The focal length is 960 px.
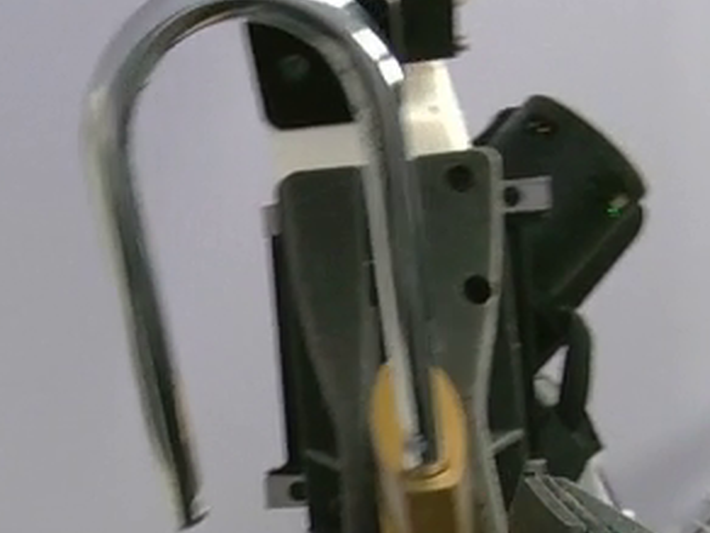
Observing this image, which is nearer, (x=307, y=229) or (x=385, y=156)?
(x=385, y=156)

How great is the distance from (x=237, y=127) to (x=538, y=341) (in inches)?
17.48

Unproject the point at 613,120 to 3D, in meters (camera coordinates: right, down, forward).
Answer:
(0.206, -0.114, 0.799)

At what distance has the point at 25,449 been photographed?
2.448 ft

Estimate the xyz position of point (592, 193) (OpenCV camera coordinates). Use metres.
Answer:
(0.081, -0.024, 0.340)

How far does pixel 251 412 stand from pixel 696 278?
38.7 cm

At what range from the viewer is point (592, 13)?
0.791 metres

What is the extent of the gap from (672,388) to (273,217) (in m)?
0.636

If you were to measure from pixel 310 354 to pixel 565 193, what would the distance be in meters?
0.141

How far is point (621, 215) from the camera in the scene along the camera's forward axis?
0.350 meters

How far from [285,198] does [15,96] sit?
0.548 metres

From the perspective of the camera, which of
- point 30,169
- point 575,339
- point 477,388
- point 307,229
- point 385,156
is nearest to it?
point 385,156

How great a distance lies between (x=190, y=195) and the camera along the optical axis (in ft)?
2.487

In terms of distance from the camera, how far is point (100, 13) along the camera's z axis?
0.741 meters

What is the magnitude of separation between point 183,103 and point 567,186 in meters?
0.472

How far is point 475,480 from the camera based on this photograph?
19.4cm

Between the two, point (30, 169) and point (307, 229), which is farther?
point (30, 169)

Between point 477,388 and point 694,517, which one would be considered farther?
point 694,517

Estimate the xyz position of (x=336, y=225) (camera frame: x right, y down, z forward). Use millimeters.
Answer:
(-5, -10, 252)

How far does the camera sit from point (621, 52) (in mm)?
797

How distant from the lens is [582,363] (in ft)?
1.270

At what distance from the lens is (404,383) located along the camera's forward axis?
15.3 cm

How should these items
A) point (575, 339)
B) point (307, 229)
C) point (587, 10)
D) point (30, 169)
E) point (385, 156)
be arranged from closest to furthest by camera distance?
1. point (385, 156)
2. point (307, 229)
3. point (575, 339)
4. point (30, 169)
5. point (587, 10)
